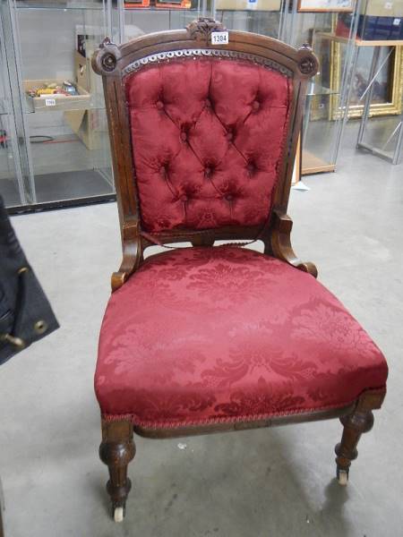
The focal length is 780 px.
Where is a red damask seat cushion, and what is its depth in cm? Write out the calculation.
Pixel: (229, 343)
Edge pixels: (100, 340), (380, 351)
Size in the image = sqrt((380 - 100)^2 + (351 - 340)^2) = 280 px
Actual size ≈ 54.1 cm
Depth = focal length * actual size / size in the image = 780 * 54.1 / 280 = 150.7 cm
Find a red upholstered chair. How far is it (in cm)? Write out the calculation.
Pixel: (208, 291)
Edge pixels: (190, 26), (236, 427)
Size in the image = sqrt((236 - 190)^2 + (427 - 26)^2) = 404 px
Actual size ≈ 86.2 cm
Depth = focal length * actual size / size in the image = 780 * 86.2 / 404 = 166.4 cm
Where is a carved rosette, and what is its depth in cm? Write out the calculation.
Pixel: (204, 29)
Edge pixels: (188, 31), (224, 26)
Size in the image = sqrt((224 - 188)^2 + (31 - 26)^2) = 36 px
Actual size ≈ 7.8 cm
Depth = focal length * actual size / size in the image = 780 * 7.8 / 36 = 169.0 cm
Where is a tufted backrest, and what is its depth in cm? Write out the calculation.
Pixel: (207, 140)
Edge pixels: (185, 228), (228, 58)
Size in the image = sqrt((228 - 185)^2 + (228 - 58)^2) = 175 px
Actual size ≈ 39.1 cm
Depth = focal length * actual size / size in the image = 780 * 39.1 / 175 = 174.3 cm
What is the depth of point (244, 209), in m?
1.80
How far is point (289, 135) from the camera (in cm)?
176.2
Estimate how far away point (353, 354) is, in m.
1.50
